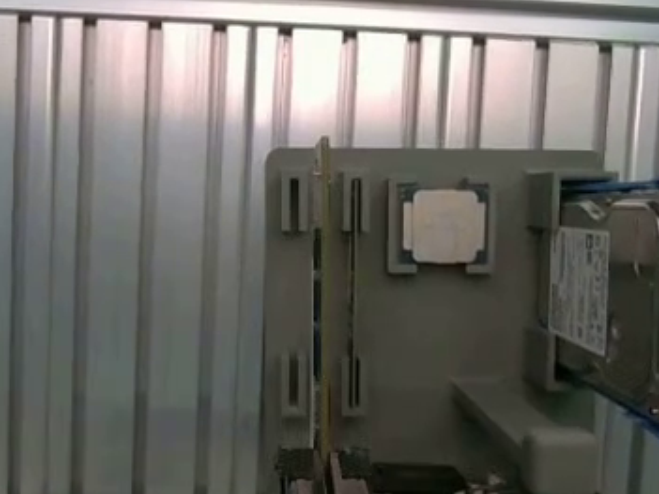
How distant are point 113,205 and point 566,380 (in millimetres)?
287

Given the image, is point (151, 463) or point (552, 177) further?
point (151, 463)

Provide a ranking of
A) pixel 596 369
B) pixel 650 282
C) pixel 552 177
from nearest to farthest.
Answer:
pixel 650 282 < pixel 596 369 < pixel 552 177

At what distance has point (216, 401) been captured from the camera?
0.460 meters

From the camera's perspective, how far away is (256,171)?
0.456m

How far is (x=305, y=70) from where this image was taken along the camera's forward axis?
1.495 ft

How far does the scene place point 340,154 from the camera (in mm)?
450

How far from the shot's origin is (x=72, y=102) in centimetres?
44.5

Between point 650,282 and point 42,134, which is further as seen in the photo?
point 42,134

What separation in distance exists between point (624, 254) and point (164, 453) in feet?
0.958

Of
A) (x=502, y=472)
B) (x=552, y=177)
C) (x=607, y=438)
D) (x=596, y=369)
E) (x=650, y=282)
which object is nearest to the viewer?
(x=650, y=282)

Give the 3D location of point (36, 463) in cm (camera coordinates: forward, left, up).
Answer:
(45.3, 18.5, -13.6)

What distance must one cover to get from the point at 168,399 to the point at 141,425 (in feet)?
0.078

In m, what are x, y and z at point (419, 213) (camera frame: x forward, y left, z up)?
(0.444, -0.053, 0.020)

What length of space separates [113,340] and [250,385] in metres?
0.090

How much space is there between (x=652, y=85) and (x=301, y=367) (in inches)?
11.01

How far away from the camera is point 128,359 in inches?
17.89

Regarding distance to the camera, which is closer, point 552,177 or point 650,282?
point 650,282

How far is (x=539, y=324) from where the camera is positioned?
46.2 cm

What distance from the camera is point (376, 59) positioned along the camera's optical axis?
1.506 ft

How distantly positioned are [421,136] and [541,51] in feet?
0.304

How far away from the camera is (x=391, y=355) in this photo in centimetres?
45.8

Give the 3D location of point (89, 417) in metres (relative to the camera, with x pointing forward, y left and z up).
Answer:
(0.454, 0.151, -0.107)
